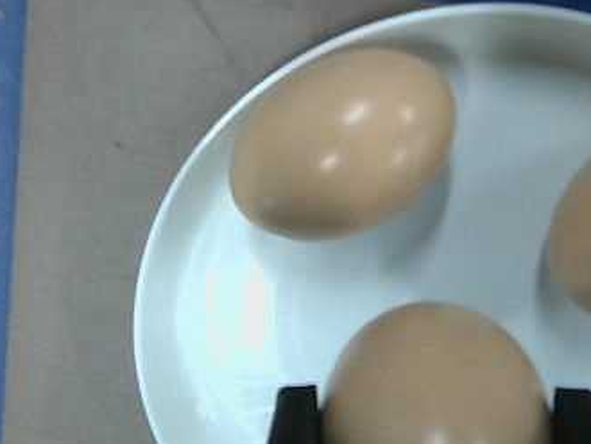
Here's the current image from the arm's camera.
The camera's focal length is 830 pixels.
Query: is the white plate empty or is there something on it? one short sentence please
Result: the plate has eggs on it.
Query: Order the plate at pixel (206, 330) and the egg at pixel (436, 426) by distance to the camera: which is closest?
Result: the egg
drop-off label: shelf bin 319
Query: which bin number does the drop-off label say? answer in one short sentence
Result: the label says bin 319.
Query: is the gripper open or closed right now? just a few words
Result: open, jaws apart
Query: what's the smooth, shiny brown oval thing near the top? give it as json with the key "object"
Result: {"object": "egg"}
